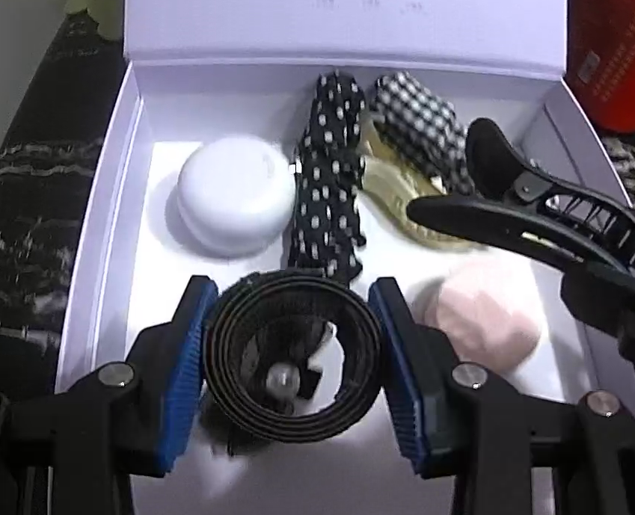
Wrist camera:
Query: Point <176, 99> farther than point <621, 299> by? In millimeters, please. No need to be exact.
Result: 105
Query: Point <84, 401> — depth? In millimeters, please. No need to be exact.
Result: 72
Query: How far from the camera would you say point <214, 495> is? In millimeters, please. No need to be exact.
Result: 157
